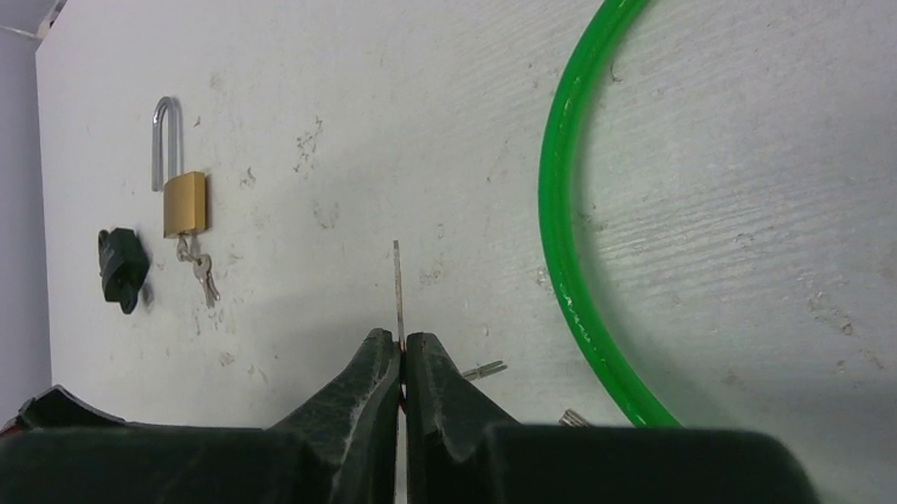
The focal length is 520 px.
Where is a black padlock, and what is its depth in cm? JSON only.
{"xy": [122, 252], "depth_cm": 46.3}
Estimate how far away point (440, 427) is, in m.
0.075
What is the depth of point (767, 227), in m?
0.163
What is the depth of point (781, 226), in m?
0.160
